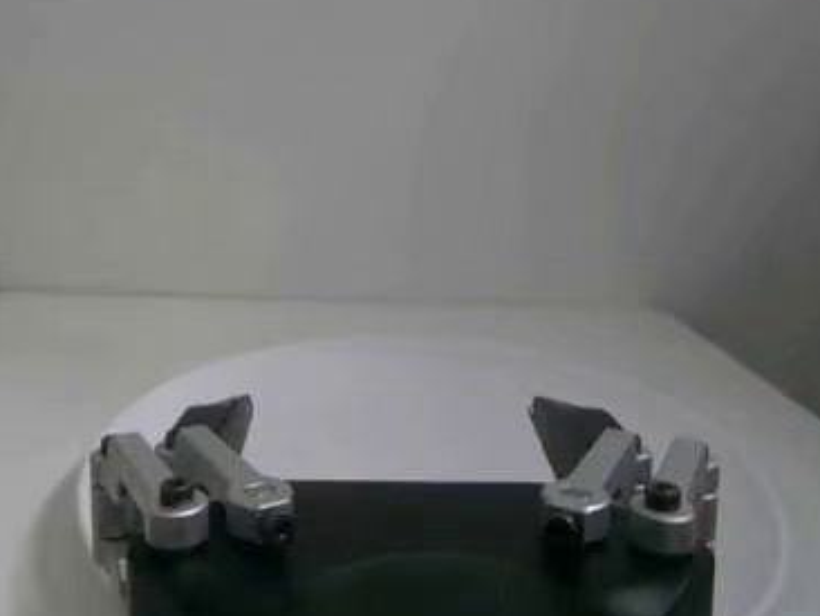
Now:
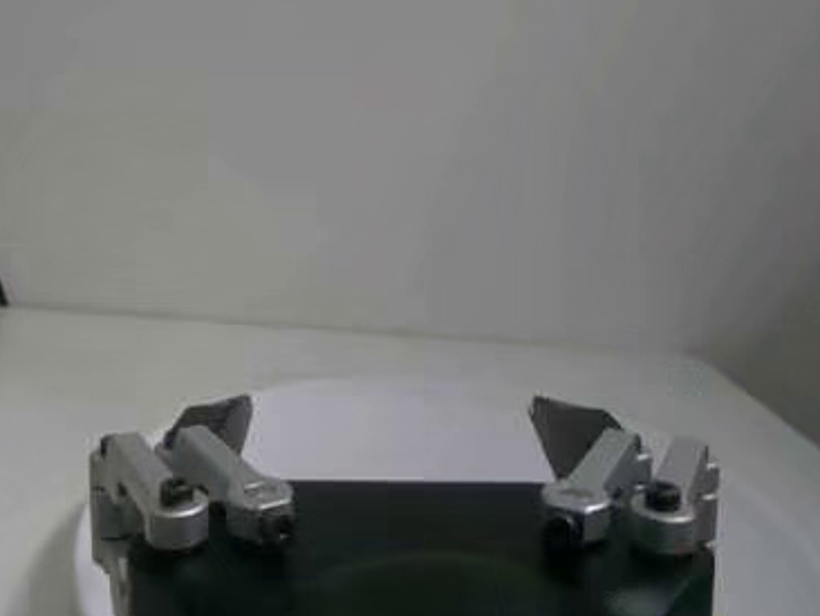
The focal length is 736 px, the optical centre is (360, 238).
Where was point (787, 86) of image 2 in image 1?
[740, 48]
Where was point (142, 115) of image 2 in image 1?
[116, 97]
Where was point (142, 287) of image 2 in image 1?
[124, 267]
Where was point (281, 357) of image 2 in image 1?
[263, 327]
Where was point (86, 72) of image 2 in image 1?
[58, 57]
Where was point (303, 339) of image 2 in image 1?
[284, 310]
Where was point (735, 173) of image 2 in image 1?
[694, 134]
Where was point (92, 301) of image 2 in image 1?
[76, 282]
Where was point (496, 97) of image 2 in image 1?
[462, 68]
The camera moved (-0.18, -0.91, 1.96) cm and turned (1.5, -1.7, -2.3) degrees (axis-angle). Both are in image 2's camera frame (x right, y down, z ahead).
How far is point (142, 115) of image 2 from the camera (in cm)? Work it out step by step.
Match in image 1: (116, 97)
Lens distortion: small
Without the rotation = (116, 97) rotated by (-1.5, 1.7, 2.3) degrees = (146, 109)
Disparity in y = 109 − 115 = -6 px, too small to triangulate
Depth ≈ 65.6 cm
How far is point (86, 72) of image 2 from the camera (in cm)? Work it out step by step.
Match in image 1: (58, 57)
Lens distortion: small
Without the rotation = (58, 57) rotated by (-1.5, 1.7, 2.3) degrees = (92, 68)
Disparity in x = 92 − 86 = 6 px, too small to triangulate
Depth ≈ 65.0 cm
